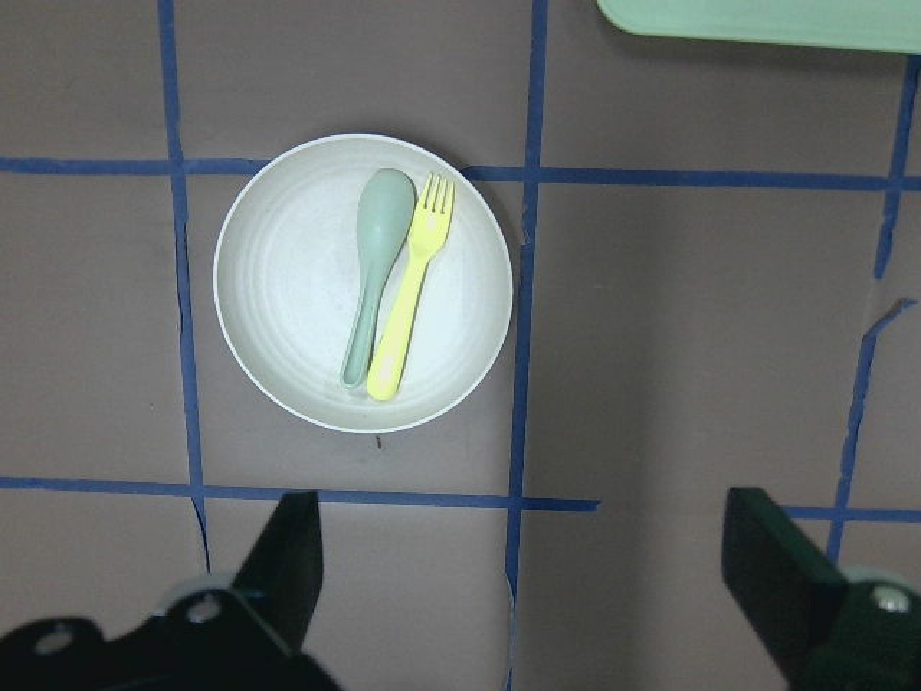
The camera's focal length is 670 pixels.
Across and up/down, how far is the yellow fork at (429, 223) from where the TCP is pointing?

Before approaching the yellow fork, the arm must first move 46 millimeters to the left and 57 millimeters up.

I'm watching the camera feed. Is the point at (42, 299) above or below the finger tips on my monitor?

In the photo, the point at (42, 299) is above the finger tips.

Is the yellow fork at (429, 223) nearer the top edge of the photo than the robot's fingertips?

Yes.

